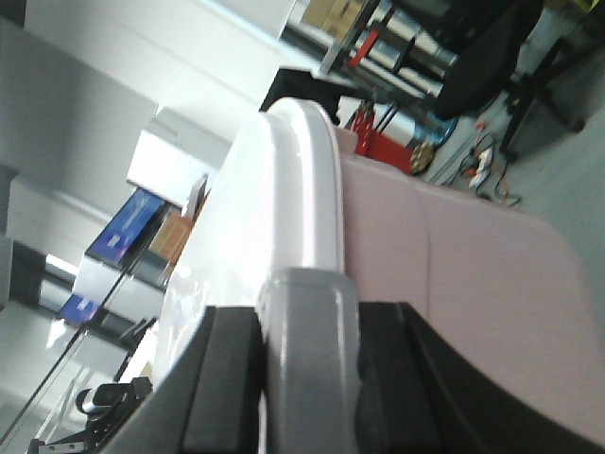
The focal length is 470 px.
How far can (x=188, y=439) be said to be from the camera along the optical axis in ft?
0.231

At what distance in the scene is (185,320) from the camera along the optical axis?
1.072 ft

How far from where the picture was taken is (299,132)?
0.697 ft

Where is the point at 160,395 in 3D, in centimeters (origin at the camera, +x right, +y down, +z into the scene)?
(-2.4, 3.1, 8.0)

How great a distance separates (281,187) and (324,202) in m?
0.020

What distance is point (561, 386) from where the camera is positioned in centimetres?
24.0

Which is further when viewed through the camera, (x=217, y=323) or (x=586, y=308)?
(x=586, y=308)

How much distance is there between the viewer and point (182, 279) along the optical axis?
37.4 cm

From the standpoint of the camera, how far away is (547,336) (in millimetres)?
254

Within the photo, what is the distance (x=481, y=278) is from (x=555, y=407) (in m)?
0.071

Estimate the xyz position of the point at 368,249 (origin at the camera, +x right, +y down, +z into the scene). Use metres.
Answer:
(0.025, 0.014, 0.180)

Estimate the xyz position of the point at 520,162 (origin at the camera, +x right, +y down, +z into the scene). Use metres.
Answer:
(0.932, -0.214, 2.024)

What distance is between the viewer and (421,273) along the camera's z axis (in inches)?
8.46

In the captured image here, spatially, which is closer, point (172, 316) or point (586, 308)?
point (586, 308)

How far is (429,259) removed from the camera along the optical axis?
0.741 ft

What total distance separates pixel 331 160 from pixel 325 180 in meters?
0.017

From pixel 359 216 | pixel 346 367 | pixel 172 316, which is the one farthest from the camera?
pixel 172 316

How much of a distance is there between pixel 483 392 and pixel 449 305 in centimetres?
15.0

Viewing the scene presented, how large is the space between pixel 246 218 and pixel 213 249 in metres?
0.081

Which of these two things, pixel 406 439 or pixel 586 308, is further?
pixel 586 308

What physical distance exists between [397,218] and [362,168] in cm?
3.1

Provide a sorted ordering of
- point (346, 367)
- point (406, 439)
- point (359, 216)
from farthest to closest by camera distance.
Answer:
1. point (359, 216)
2. point (346, 367)
3. point (406, 439)

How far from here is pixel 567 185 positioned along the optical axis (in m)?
1.670
